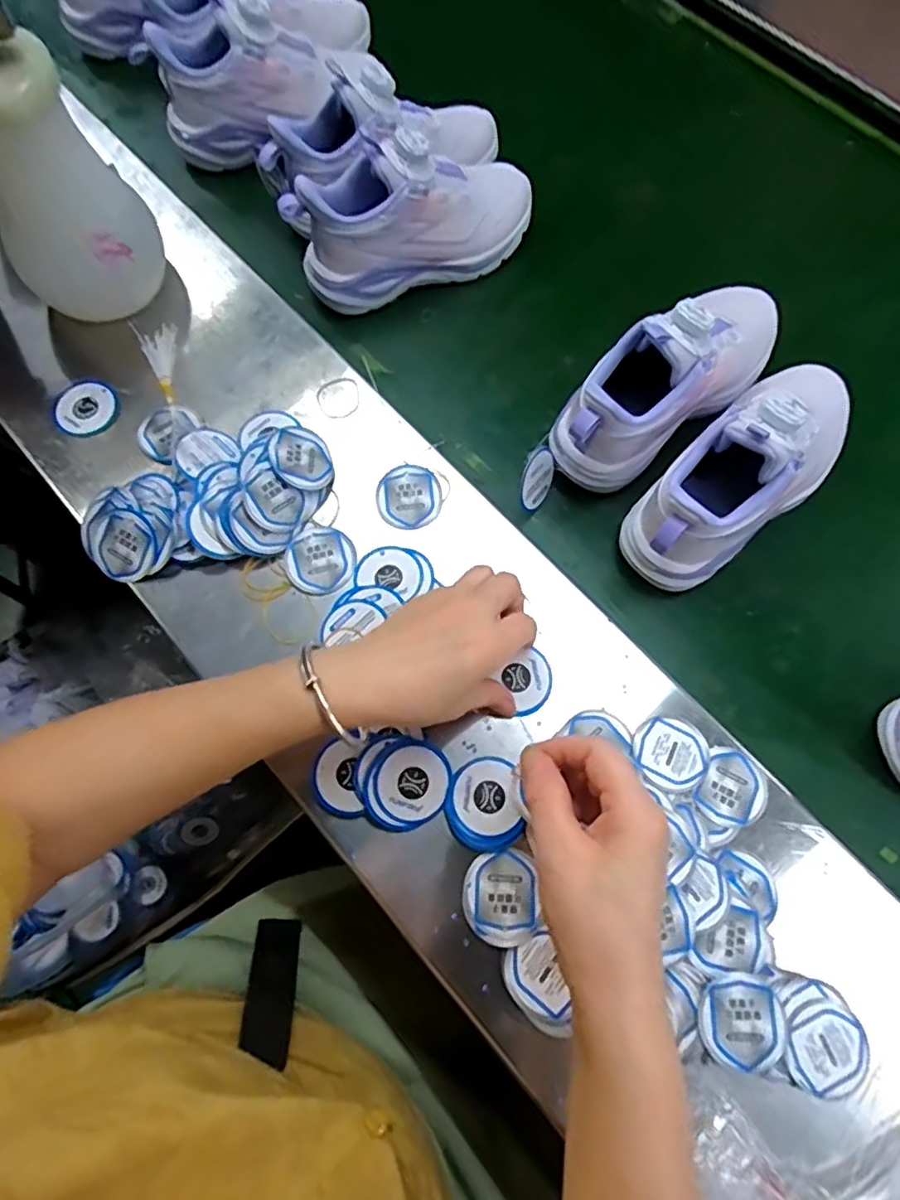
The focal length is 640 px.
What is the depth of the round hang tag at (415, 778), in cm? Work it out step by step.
Edges: (409, 739), (409, 830)
True span ≈ 5.7 cm
Span in the image = 830 − 739 = 91 px
Depth = focal length × true span ÷ span in the image = 640 × 5.7 ÷ 91 = 40.1 cm
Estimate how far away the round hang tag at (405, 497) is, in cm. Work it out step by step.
Edges: (375, 497), (444, 497)
True span ≈ 5.1 cm
Span in the image = 444 − 375 = 69 px
Depth = focal length × true span ÷ span in the image = 640 × 5.1 ÷ 69 = 47.3 cm
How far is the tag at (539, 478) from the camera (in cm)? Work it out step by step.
Edges: (545, 444), (528, 512)
True span ≈ 5.4 cm
Span in the image = √((545 − 528)² + (512 − 444)²) = 70 px
Depth = focal length × true span ÷ span in the image = 640 × 5.4 ÷ 70 = 49.4 cm
